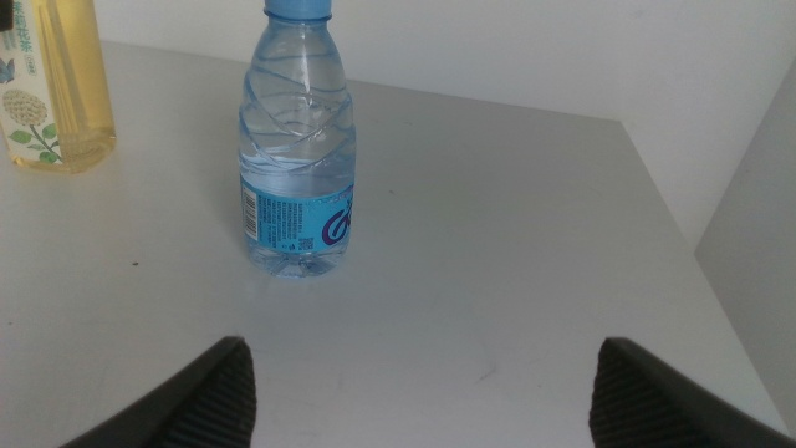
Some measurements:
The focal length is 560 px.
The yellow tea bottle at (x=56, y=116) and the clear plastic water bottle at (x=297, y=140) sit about 7.6in from each other.
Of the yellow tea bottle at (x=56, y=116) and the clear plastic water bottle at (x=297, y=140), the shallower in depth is the clear plastic water bottle.
